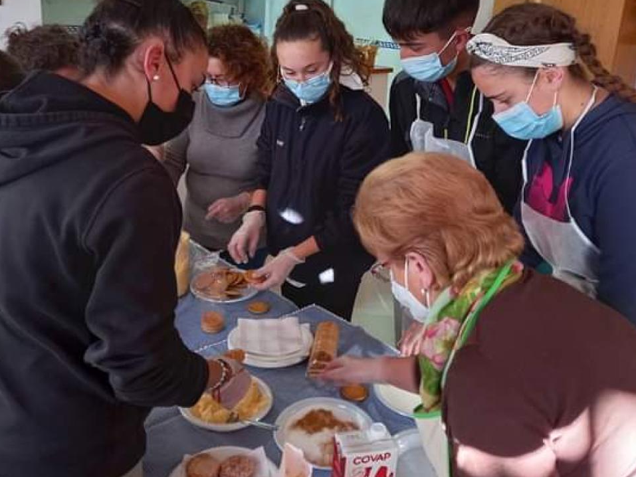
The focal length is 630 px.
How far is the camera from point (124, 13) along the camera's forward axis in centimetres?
92

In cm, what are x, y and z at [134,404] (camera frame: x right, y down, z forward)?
(-28, 26, 96)

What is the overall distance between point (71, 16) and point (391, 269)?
3681mm

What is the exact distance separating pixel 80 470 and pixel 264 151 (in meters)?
1.31

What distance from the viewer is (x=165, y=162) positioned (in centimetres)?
227

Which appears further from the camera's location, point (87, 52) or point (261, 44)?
point (261, 44)

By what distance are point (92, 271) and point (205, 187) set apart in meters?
1.38

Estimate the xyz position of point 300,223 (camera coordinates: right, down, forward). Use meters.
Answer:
(-0.06, -0.05, 1.94)

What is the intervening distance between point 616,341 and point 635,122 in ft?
1.76

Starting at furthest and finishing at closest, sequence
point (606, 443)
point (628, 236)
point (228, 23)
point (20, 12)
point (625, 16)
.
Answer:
point (625, 16) > point (20, 12) > point (228, 23) > point (628, 236) > point (606, 443)

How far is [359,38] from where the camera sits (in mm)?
5102

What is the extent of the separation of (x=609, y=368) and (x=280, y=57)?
4.25ft

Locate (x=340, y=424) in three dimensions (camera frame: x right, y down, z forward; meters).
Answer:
(0.04, 0.36, 1.23)

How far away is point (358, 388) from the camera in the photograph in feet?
4.38

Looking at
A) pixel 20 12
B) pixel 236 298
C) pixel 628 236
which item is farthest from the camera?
pixel 20 12

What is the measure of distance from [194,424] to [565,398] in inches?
28.4

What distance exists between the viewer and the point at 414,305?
103 cm

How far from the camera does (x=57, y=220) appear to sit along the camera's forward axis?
805 millimetres

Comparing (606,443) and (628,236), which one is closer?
(606,443)

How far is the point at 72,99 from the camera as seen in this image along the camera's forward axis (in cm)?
84

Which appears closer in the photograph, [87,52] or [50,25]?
[87,52]

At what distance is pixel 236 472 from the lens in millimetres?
1066

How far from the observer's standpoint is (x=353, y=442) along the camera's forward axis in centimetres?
102
